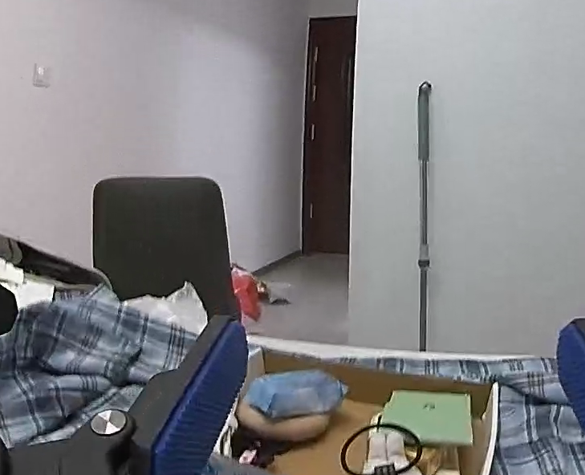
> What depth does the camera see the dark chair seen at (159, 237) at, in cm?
I'd estimate 121.8 cm.
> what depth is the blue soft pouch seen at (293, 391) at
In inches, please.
Somewhere near 15.4 in.
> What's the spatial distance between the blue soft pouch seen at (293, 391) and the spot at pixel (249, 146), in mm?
I'd say 3269 mm.
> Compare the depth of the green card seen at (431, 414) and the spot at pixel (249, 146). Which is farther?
The spot at pixel (249, 146) is further away.
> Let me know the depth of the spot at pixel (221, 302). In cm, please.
About 133.4 cm from the camera.
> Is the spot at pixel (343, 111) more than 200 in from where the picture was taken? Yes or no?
no
